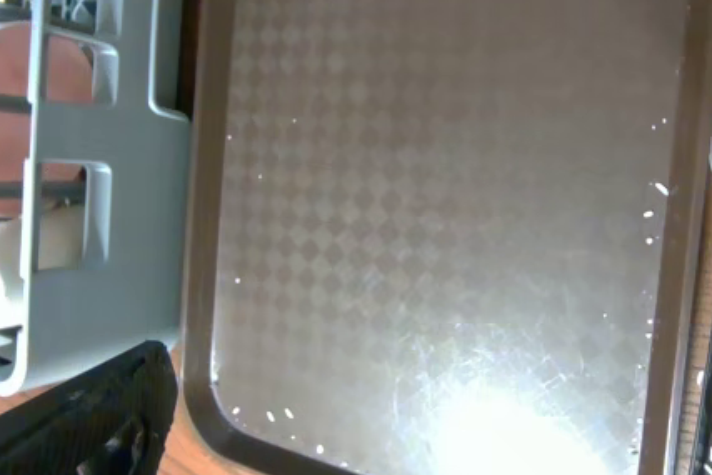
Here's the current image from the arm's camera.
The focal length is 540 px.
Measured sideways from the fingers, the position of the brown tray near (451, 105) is 0.8 centimeters right.
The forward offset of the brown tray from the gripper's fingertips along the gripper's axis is 21.5 centimeters.
